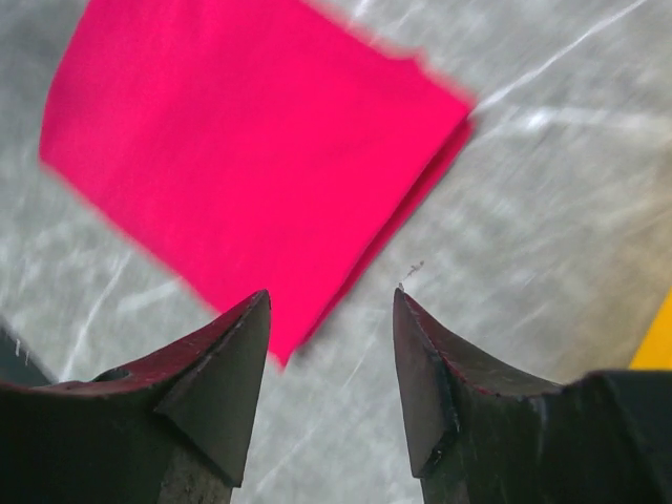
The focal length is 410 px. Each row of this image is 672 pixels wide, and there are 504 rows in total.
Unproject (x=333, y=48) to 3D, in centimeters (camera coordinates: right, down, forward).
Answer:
(-0.7, -13.6, 27.9)

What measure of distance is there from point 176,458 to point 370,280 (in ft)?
0.78

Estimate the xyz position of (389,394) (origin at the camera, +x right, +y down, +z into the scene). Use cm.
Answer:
(3.4, 10.9, 31.0)

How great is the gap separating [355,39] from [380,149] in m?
0.08

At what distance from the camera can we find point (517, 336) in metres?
0.29

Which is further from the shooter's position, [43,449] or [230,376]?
[230,376]

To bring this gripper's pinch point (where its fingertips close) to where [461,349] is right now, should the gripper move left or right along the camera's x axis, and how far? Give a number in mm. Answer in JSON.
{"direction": "right", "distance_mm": 32}

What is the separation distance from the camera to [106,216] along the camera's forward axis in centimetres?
32.8

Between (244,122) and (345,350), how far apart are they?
18.3 cm

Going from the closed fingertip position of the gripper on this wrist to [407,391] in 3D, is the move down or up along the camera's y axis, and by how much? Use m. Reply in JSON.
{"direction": "down", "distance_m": 0.020}

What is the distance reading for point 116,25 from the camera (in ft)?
0.99

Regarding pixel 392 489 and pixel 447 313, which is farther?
pixel 392 489

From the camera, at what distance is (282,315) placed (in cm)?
29.4

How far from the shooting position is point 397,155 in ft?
0.90

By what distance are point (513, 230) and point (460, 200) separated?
0.135ft

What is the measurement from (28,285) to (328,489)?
31.8 centimetres

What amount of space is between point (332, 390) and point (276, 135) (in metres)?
0.19

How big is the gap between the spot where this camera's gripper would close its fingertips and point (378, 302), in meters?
0.16

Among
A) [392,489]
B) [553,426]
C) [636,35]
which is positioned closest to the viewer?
[553,426]

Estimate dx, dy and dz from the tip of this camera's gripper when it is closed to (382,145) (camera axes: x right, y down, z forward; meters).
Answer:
(0.031, -0.088, 0.127)

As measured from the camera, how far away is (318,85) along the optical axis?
280mm

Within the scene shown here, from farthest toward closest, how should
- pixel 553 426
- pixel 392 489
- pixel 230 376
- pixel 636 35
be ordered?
pixel 392 489
pixel 636 35
pixel 230 376
pixel 553 426

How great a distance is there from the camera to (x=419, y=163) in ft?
0.89

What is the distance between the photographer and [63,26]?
331 millimetres

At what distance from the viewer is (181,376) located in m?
0.07

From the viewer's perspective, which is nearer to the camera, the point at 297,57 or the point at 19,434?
the point at 19,434

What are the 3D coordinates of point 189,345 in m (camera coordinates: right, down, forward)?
(-0.035, 0.022, 0.094)
